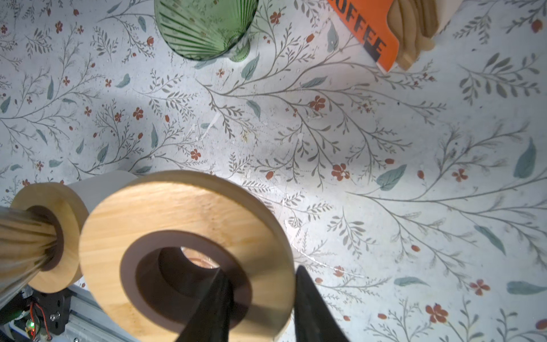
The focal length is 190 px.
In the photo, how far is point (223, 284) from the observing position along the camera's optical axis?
78 millimetres

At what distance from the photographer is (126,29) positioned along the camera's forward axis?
27.1 cm

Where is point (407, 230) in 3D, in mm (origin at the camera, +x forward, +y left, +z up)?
(198, -149, -61)

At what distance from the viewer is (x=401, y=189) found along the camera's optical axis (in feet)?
0.652

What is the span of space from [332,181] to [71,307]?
45.0 centimetres

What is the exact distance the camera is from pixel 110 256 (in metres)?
0.084

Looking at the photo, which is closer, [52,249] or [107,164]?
[52,249]

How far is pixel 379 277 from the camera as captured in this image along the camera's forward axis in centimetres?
20.6

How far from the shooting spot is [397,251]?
7.93 inches

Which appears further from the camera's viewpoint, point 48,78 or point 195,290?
point 48,78

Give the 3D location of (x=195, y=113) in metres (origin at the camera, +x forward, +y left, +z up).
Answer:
(0.250, 0.089, 0.065)

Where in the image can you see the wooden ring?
(183, 207)

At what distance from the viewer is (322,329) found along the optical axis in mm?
59

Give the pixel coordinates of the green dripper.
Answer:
(204, 26)

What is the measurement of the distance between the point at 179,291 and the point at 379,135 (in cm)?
21.5

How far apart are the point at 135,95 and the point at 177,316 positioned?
0.908ft

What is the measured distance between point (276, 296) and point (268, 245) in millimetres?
24

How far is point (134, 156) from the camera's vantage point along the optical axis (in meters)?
0.275

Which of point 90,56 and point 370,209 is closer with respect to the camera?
point 370,209
